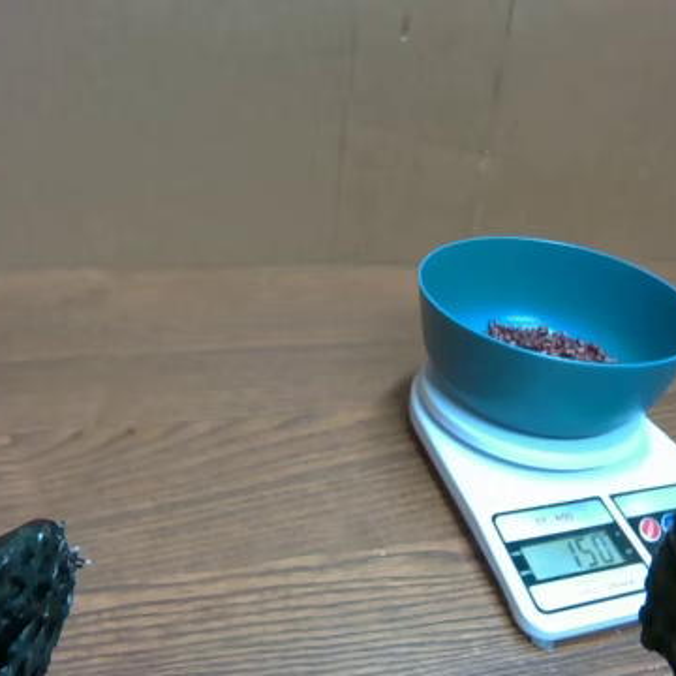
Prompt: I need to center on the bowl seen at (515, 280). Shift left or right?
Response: For the bowl seen at (515, 280), it's right.

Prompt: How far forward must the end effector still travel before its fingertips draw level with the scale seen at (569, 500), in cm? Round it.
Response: The scale seen at (569, 500) is 19 cm ahead.

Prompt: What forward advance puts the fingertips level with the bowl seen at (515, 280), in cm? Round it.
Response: 35 cm ahead.

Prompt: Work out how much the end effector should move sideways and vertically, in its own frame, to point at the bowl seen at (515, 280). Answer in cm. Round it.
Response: The sideways and vertical offset from the gripper's axis to the bowl seen at (515, 280) is 11 cm to the right and 8 cm down.

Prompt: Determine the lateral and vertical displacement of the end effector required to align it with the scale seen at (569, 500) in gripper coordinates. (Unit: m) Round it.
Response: Move 0.11 m to the right and 0.15 m down.

